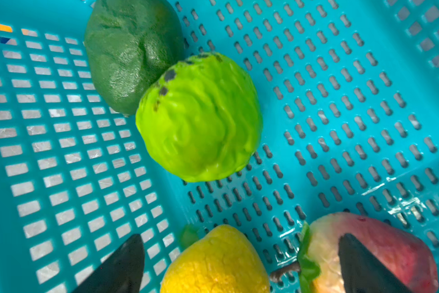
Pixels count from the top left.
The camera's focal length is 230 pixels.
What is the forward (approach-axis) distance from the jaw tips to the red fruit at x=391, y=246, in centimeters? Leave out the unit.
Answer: 1.1
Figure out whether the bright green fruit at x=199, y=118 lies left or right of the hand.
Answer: left
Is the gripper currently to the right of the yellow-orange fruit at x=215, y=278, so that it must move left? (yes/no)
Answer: yes
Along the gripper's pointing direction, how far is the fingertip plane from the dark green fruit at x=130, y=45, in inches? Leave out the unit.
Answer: 3.2
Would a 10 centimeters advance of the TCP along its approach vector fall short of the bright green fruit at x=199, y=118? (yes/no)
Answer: no
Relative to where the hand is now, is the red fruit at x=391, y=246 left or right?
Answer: right
